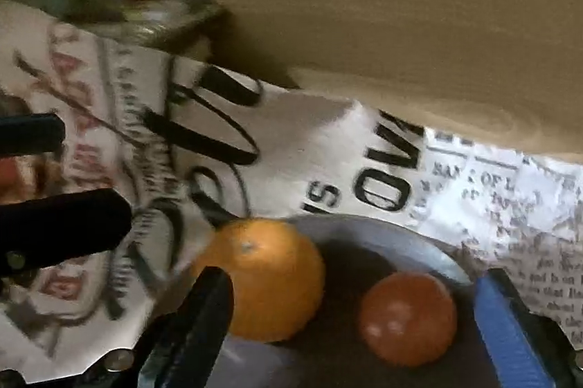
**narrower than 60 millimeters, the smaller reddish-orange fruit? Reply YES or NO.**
YES

